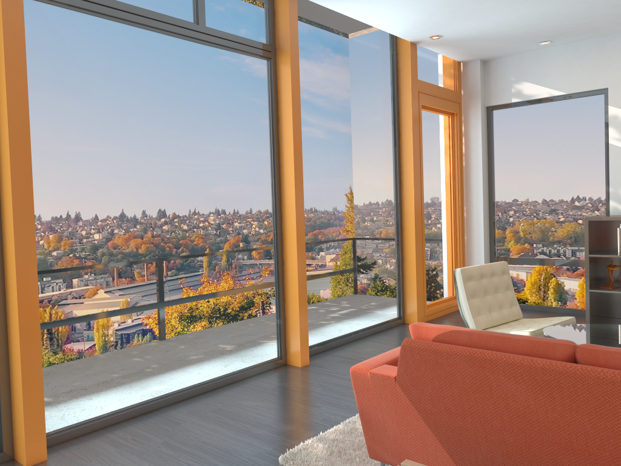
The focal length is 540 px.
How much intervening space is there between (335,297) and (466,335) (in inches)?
125

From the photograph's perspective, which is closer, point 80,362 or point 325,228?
point 80,362

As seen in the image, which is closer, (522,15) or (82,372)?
(82,372)

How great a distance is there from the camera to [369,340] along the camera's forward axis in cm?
541

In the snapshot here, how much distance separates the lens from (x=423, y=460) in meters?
2.27

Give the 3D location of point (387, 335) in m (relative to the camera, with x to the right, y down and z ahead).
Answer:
(0.80, 1.11, 5.61)

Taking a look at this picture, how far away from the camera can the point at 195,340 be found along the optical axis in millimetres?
3987

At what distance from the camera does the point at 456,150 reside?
6.84 m

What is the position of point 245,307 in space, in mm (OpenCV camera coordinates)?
(-528, 645, 4359)

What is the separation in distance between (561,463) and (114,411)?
272 cm

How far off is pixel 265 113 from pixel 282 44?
23.5 inches

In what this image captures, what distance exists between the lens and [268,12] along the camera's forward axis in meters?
4.54

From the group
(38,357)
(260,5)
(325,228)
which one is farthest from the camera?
(325,228)

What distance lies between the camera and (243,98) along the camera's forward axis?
14.3 feet

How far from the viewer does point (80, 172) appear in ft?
10.9

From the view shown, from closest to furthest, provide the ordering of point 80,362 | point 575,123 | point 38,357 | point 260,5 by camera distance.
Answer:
point 38,357 < point 80,362 < point 260,5 < point 575,123

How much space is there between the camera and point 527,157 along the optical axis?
6.64 metres

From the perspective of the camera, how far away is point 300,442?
311cm

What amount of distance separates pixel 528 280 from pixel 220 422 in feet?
15.4

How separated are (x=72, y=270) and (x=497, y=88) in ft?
18.2

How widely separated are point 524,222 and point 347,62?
3088 mm

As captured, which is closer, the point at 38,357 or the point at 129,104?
the point at 38,357

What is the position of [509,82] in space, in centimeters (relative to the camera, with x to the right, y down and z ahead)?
(246, -180, 667)
